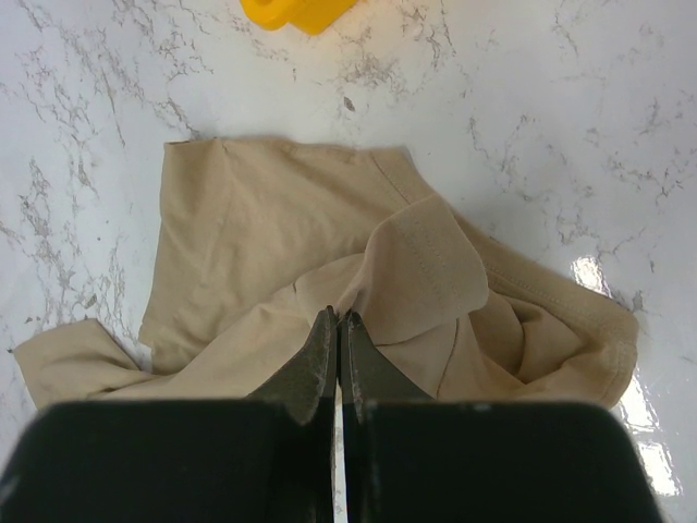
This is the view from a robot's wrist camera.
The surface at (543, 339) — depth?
around 0.256 m

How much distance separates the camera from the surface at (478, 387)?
around 0.241 m

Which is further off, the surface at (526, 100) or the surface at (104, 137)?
the surface at (104, 137)

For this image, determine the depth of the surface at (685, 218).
around 0.232 m

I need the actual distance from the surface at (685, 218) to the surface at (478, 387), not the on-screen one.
around 0.147 m

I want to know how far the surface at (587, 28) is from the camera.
around 0.245 m

